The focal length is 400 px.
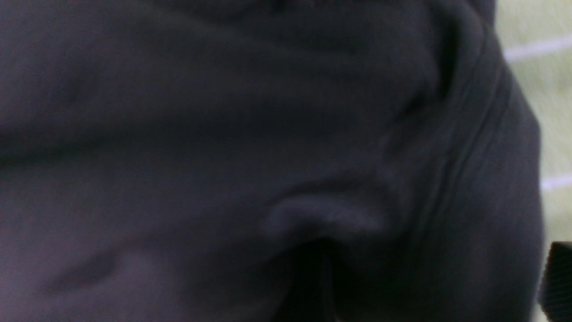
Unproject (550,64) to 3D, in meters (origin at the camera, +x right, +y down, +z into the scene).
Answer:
(0.063, -0.026, 0.100)

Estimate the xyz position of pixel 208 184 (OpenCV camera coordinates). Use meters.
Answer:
(-0.025, 0.005, 0.119)

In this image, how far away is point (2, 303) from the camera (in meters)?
0.124

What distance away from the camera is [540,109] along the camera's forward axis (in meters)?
0.105

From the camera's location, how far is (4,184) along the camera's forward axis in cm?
11.8

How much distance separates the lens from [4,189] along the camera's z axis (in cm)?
11.8

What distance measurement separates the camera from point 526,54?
0.100 m

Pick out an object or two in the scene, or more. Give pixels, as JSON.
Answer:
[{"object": "shirt", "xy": [223, 134]}]

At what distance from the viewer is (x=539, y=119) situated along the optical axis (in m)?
0.106

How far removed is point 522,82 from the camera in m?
0.102

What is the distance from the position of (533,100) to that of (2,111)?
140 mm

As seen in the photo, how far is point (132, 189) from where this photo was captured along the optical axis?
0.393 feet
